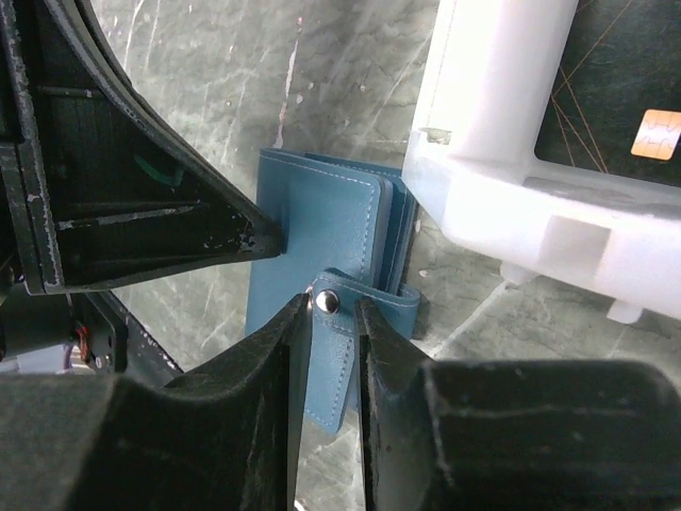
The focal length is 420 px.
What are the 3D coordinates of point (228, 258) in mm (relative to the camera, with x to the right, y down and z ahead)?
(-48, 2, 166)

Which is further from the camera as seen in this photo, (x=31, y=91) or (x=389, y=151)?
(x=389, y=151)

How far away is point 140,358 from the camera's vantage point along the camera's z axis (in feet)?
1.09

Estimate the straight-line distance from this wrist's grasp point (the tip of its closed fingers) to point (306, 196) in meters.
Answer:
0.04

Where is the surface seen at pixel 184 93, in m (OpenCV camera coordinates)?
(-0.097, -0.094, 0.246)

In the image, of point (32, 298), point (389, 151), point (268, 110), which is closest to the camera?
point (389, 151)

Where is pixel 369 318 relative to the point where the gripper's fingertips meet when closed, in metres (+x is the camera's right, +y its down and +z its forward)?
(0.009, 0.002, -0.033)

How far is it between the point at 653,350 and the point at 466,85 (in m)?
0.09

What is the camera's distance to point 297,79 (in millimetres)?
185

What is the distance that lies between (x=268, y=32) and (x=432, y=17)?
0.285 feet

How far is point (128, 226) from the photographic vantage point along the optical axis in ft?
0.47

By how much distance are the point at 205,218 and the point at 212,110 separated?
0.328 feet

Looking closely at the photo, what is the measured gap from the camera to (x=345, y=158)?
173mm

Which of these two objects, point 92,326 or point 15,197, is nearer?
point 15,197

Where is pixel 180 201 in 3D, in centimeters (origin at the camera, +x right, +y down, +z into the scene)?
(-6.1, -1.8, 15.0)

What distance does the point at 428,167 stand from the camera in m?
0.08

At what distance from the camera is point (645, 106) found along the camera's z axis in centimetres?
10.1

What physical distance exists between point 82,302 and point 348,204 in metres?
0.33

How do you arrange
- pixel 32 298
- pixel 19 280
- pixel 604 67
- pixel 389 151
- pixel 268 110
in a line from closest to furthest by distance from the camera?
pixel 604 67 → pixel 19 280 → pixel 389 151 → pixel 268 110 → pixel 32 298

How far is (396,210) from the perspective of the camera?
0.501 feet

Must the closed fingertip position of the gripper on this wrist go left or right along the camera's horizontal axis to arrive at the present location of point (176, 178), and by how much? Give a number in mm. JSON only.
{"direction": "left", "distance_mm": 57}

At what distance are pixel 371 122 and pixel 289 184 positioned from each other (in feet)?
0.13

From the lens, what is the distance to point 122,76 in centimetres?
13.9

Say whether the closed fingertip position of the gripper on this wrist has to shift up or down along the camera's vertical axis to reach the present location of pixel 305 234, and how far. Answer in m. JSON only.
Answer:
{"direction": "up", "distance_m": 0.024}

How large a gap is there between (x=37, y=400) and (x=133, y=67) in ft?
1.02

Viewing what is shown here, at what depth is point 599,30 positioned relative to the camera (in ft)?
0.35

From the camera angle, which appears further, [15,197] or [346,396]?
[346,396]
